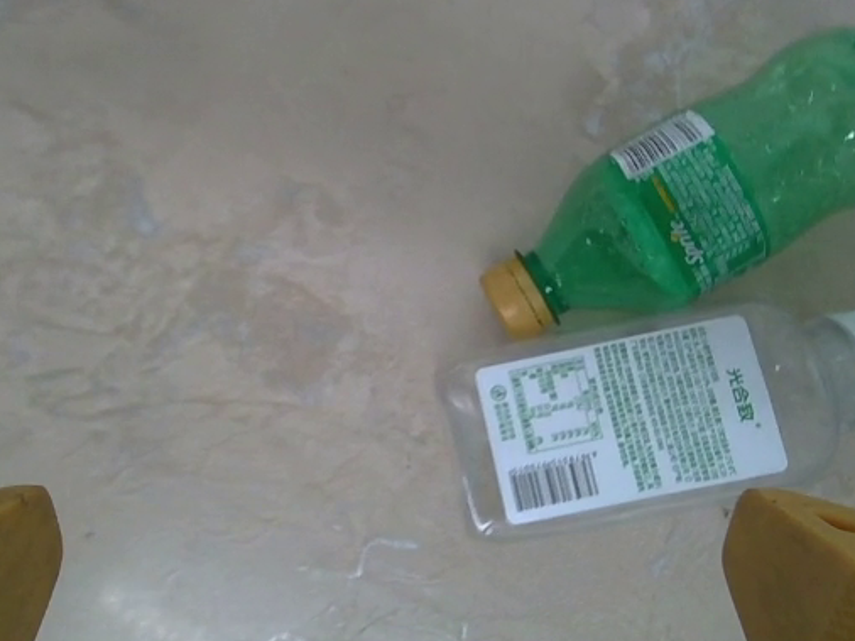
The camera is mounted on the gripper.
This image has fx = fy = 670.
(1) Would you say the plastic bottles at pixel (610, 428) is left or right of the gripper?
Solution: Confirmed: right.
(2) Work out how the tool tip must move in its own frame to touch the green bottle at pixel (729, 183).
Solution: I'd say 108 mm to the right, 4 mm up and 138 mm forward.
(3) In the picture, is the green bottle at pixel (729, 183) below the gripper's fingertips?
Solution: No.
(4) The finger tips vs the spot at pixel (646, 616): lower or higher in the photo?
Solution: In the photo, the finger tips appear higher than the spot at pixel (646, 616).
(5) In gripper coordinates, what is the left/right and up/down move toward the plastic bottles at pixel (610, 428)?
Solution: The alignment correction needed for the plastic bottles at pixel (610, 428) in the end effector's frame is 73 mm to the right and 71 mm down.
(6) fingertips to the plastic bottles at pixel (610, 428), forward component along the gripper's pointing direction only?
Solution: 107 mm more.
